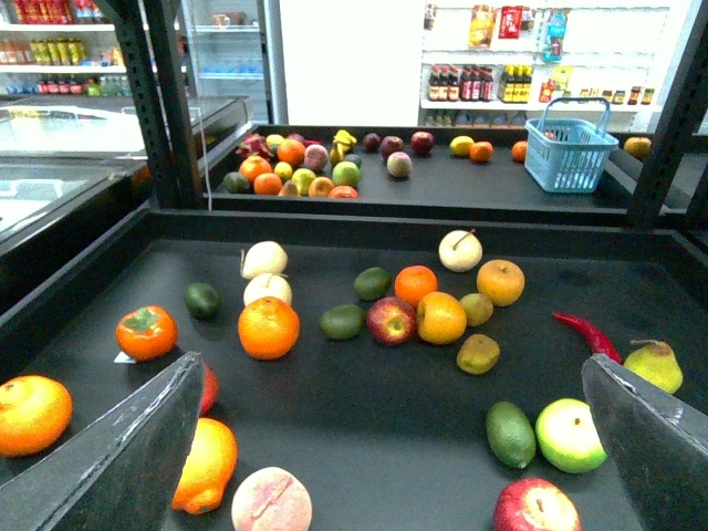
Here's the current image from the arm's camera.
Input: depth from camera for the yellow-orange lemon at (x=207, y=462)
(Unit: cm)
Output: Maybe 48.4cm.
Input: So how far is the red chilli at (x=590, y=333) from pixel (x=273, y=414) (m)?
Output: About 0.525m, straight-line.
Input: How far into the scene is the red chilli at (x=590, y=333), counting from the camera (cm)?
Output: The red chilli at (x=590, y=333) sits about 72.6cm away.
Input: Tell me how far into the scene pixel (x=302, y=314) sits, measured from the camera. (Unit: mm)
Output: Looks like 809mm.
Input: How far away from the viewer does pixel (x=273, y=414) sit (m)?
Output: Its depth is about 0.619m.
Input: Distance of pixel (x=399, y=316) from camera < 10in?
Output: no
